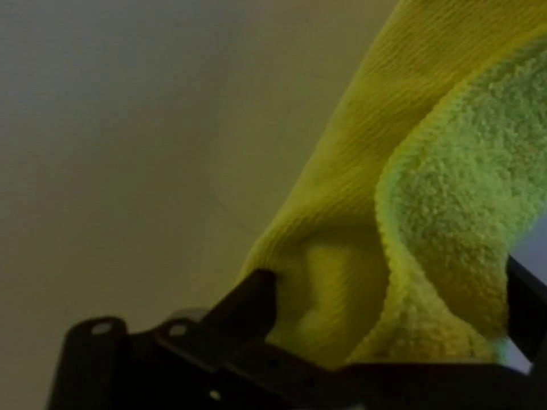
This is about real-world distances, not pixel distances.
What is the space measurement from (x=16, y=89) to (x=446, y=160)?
0.15 metres

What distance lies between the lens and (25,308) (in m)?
0.18

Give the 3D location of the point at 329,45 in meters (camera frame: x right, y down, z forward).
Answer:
(0.019, -0.055, 0.144)

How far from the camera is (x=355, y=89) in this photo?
0.443ft

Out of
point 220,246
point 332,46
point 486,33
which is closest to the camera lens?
point 486,33

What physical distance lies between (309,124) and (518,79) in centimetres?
6.7

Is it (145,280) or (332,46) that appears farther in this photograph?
(145,280)

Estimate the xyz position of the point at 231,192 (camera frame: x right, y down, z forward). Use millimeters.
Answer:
(-16, -5, 159)

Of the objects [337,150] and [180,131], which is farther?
[180,131]

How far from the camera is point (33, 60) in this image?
0.15 metres

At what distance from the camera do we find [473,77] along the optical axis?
0.12 meters

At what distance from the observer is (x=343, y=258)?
133 mm

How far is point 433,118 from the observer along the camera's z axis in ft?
0.39

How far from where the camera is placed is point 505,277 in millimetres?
126

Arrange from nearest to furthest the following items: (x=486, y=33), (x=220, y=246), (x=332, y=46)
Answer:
(x=486, y=33)
(x=332, y=46)
(x=220, y=246)

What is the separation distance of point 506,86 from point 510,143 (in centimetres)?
1.7

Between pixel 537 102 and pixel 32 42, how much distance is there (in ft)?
0.55

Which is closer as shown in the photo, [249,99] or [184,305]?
[249,99]

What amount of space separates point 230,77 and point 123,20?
0.134 ft

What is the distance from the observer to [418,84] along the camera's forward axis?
0.416 ft

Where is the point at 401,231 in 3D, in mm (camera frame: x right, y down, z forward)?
(38, 8, 121)

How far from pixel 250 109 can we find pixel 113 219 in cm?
6.8

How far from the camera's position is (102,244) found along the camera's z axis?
16.8cm
